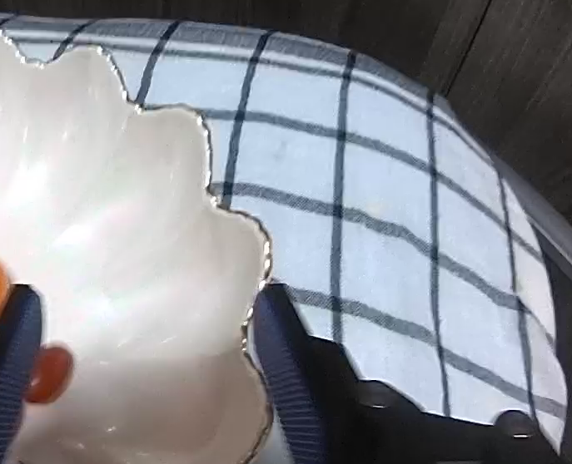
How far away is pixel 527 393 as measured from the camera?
23.9 centimetres

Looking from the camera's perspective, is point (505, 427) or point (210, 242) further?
point (210, 242)

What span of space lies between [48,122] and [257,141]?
11.9 cm

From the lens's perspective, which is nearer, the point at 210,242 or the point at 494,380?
the point at 210,242

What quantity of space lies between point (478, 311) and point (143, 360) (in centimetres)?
17.1

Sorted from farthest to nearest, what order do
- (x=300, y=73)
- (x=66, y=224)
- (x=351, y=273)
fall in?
(x=300, y=73) > (x=351, y=273) > (x=66, y=224)

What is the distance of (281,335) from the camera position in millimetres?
108

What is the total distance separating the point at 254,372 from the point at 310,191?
13.9cm

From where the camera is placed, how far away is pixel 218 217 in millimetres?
194

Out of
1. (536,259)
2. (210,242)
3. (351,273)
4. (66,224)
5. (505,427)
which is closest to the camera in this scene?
(505,427)

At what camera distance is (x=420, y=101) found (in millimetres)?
337

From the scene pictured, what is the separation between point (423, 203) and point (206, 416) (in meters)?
0.178

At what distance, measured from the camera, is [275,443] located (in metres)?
0.209

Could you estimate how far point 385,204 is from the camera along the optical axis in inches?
11.19

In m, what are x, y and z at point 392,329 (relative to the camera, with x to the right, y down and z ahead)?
(0.054, 0.048, 0.246)

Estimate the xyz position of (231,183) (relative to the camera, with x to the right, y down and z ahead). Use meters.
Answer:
(-0.029, -0.026, 0.273)

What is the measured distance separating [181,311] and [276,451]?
7.4 cm

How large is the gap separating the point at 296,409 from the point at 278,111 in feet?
0.784

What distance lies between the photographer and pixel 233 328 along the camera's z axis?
0.176 metres

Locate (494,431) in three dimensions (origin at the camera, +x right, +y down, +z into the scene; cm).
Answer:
(3.8, 3.5, 8.0)

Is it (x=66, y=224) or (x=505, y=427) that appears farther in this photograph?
(x=66, y=224)

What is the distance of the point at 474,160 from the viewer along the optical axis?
1.049 feet

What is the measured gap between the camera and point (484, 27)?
0.340 meters
